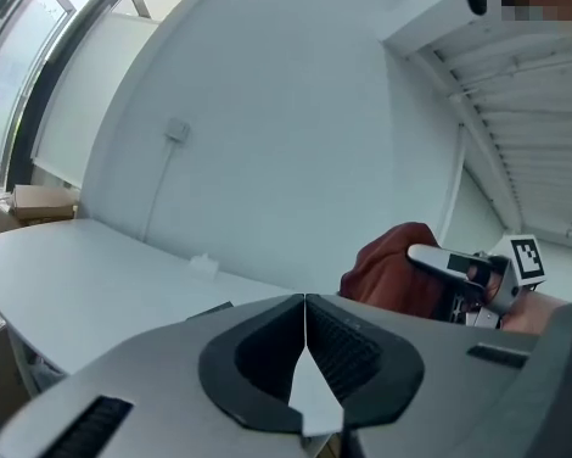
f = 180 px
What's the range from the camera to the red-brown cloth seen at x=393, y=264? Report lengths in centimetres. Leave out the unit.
20.1
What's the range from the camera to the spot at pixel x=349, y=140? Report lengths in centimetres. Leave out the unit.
88.0
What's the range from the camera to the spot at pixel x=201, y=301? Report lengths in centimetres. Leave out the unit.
52.6
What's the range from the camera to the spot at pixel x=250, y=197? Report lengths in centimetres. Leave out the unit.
80.8
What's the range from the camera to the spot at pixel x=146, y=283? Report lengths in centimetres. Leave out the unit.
48.3
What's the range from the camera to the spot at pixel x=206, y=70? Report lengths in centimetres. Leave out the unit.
62.7
